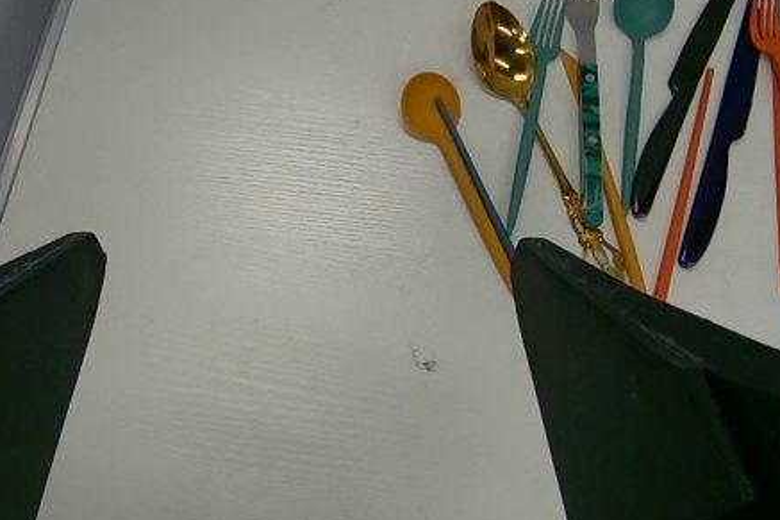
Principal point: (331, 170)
1. I need the 3D location of the teal handle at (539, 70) in the camera's coordinate frame (x right, y down, z forward). What is it in cm?
(14.3, -6.9, 48.0)
